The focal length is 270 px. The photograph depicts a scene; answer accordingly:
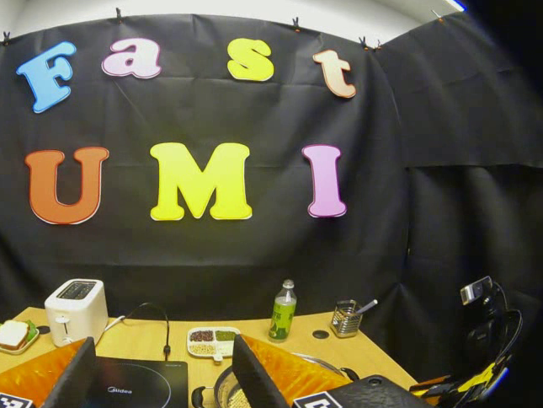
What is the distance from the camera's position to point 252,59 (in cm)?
94.7

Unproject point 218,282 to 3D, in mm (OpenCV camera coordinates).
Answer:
(-168, 301, 861)

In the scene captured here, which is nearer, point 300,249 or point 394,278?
point 300,249

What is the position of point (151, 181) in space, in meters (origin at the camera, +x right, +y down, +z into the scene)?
(-0.380, -0.087, 0.798)

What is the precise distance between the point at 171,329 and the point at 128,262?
0.940ft

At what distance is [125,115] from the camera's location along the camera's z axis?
2.535 feet

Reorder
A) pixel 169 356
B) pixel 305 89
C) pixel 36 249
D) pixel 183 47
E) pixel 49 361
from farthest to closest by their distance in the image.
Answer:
pixel 305 89 → pixel 183 47 → pixel 36 249 → pixel 169 356 → pixel 49 361

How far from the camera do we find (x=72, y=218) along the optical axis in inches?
27.26

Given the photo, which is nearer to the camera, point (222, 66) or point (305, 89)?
point (222, 66)

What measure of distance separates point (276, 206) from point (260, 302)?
15.16 inches

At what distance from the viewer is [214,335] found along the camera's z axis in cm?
65.3

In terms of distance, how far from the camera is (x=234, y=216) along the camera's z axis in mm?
895

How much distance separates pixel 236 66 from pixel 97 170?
686 millimetres

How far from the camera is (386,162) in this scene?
1.096 meters

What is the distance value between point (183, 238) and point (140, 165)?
0.308 meters

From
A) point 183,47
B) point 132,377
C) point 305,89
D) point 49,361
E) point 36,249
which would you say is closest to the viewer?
point 49,361

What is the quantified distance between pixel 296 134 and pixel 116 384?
3.288 ft

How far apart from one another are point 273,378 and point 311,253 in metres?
0.902

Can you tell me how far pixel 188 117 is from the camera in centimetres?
85.2

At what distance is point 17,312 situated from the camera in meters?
0.572

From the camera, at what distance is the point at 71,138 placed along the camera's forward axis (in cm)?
70.1

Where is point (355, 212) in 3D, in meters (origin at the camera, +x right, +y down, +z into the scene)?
(0.343, 0.028, 1.050)
